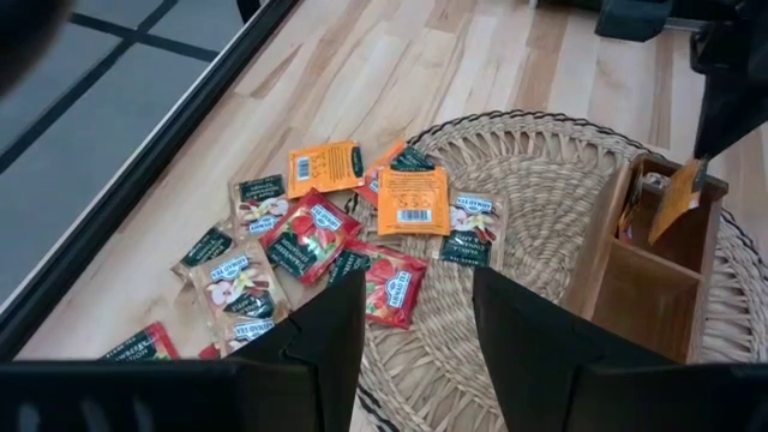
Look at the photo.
1. What's the sideways correction so the jaws line up with the red strawberry sachet at pixel (x=305, y=240) (cm)?
8.4 cm to the left
2. Let me know the depth of the red strawberry sachet at pixel (x=305, y=240). [cm]
35.2 cm
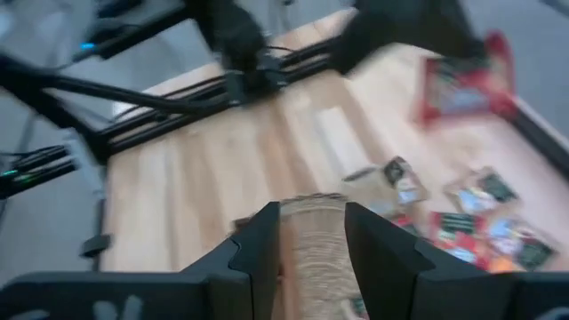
3. What's the sideways correction so the jaws line up with the red strawberry sachet at pixel (x=468, y=84) (cm)?
12.5 cm to the right
4. Let me know the depth of the red strawberry sachet at pixel (x=468, y=84). [cm]
21.2 cm
